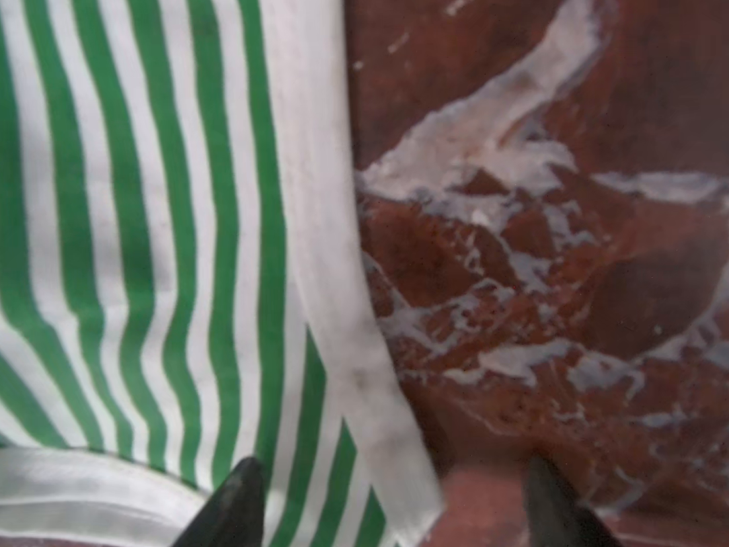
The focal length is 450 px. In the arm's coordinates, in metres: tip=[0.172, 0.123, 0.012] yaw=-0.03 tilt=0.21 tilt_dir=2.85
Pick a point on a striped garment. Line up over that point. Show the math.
Striped garment: at (58, 89)
Spot straight below the gripper: (385, 466)
Gap right in the image ≈ -0.059 m
Gap up in the image ≈ 0.072 m
Image right, in the arm's axes = (cos(yaw), sin(yaw)) = (cos(-0.03), sin(-0.03)) = (1.000, -0.030)
Image up, in the arm's axes = (-sin(yaw), cos(yaw)) = (0.030, 1.000)
Move = gap right * image right + gap up * image up = -0.059 * (1.000, -0.030) + 0.072 * (0.030, 1.000) = (-0.057, 0.074) m
Target = tip + move = (0.172, 0.123) + (-0.057, 0.074) = (0.115, 0.197) m
Length of the move = sqrt((-0.057)^2 + 0.074^2) = 0.093 m
Lined up already (within 0.02 m)? 0.093 >= 0.02, so no
